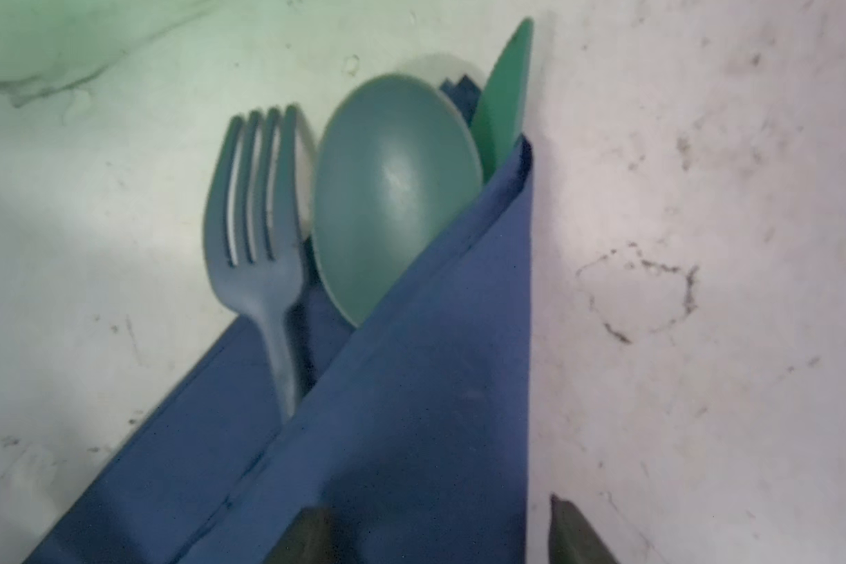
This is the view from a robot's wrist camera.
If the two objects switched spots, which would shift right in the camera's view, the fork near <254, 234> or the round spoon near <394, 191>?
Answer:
the fork
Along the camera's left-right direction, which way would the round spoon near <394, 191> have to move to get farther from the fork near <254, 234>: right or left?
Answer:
right
